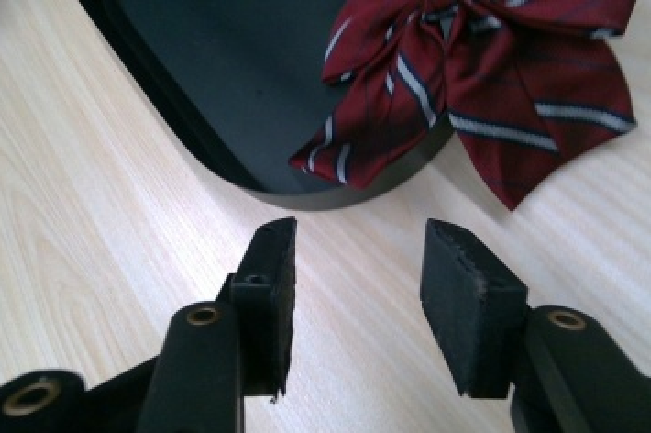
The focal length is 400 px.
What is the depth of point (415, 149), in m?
0.170
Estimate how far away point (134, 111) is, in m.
0.244
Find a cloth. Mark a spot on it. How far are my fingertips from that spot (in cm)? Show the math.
Where the fingertips would meet: pixel (351, 243), depth: about 11.2 cm
Cloth: pixel (499, 65), depth: about 14.8 cm
Forward = object depth - fingertip depth = 14.8 - 11.2 = 3.6 cm
Right of the fingertips: about 5.8 cm
Down from the fingertips: about -6.4 cm
Distance = sqrt(forward^2 + right^2 + down^2) = sqrt(3.6^2 + 5.8^2 + (-6.4)^2) = 9.4 cm
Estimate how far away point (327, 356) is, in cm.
17.9
